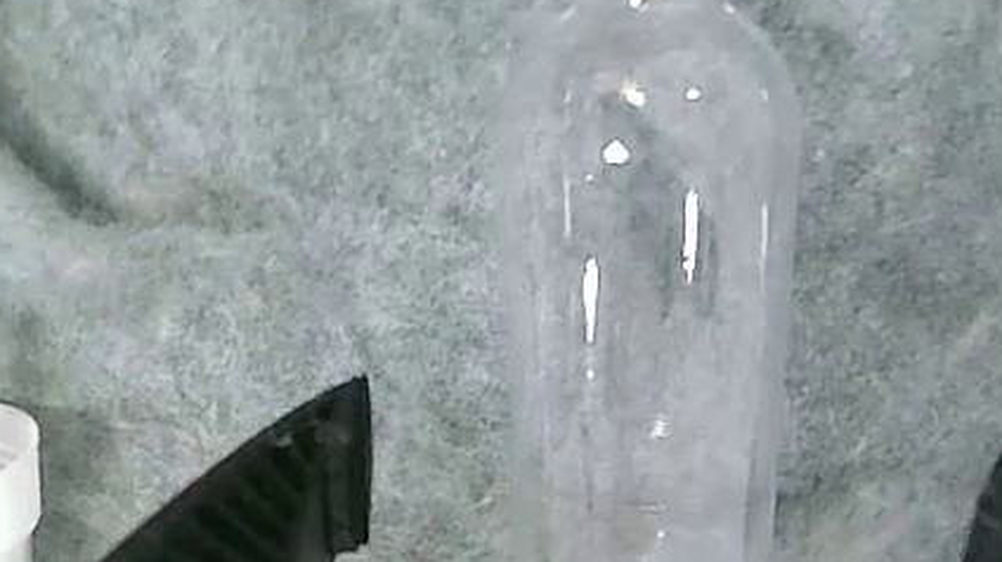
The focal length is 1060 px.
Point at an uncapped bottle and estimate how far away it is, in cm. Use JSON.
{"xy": [655, 296], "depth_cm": 18.9}
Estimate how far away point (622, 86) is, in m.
0.176
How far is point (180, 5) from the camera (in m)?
0.169
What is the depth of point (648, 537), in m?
0.206
